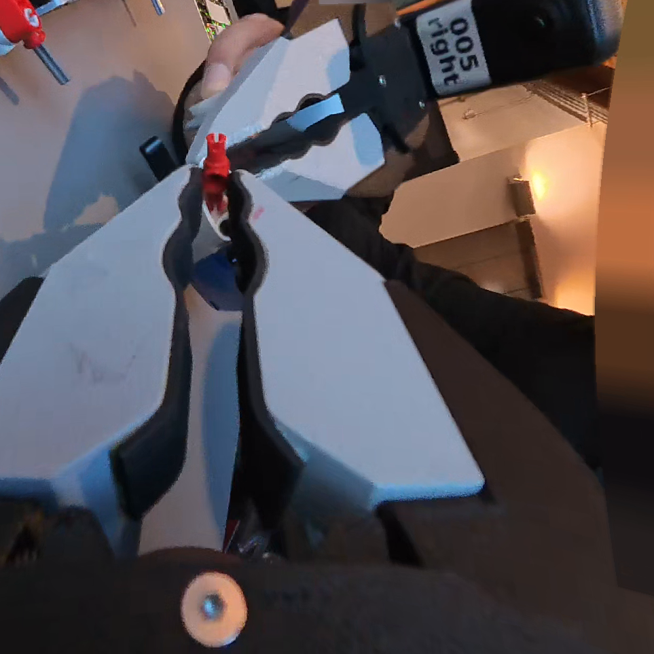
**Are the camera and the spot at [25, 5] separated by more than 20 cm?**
nope

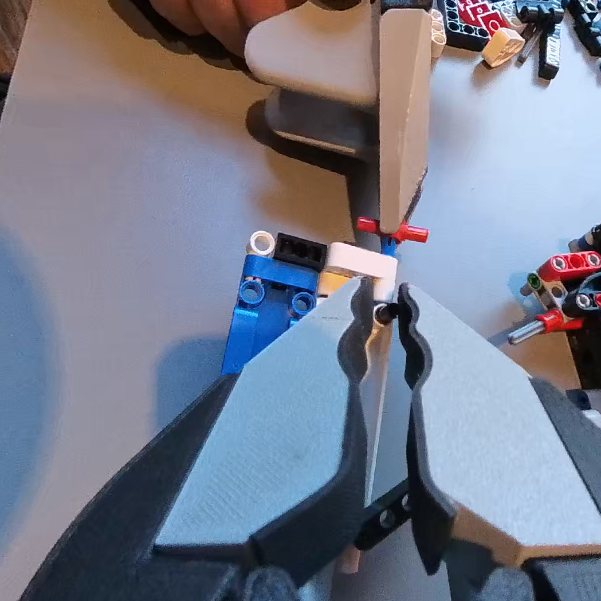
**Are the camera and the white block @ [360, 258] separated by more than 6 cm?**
yep

